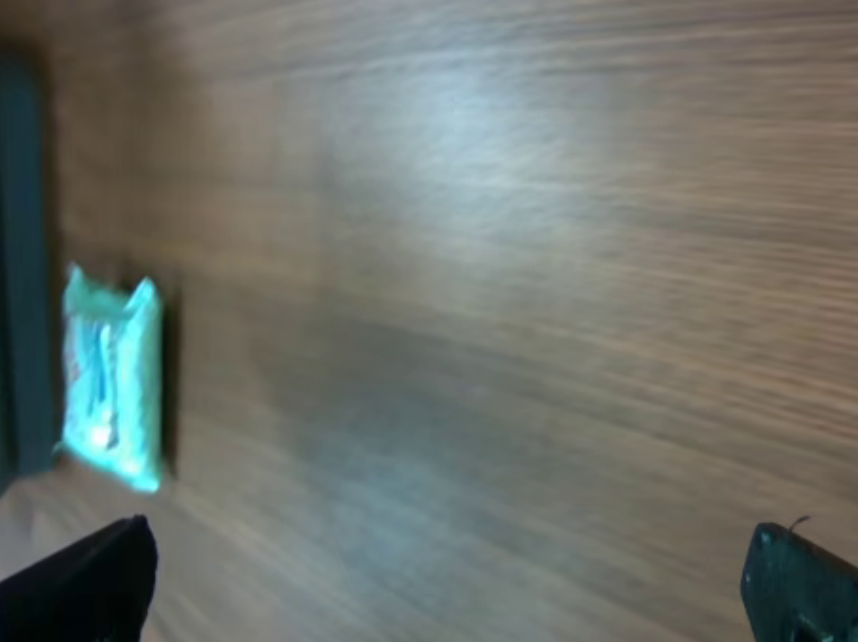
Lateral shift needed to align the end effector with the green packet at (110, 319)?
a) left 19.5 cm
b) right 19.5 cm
a
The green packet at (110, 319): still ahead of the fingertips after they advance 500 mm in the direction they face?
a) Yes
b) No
b
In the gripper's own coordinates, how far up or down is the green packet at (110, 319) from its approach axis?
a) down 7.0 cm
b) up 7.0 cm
a
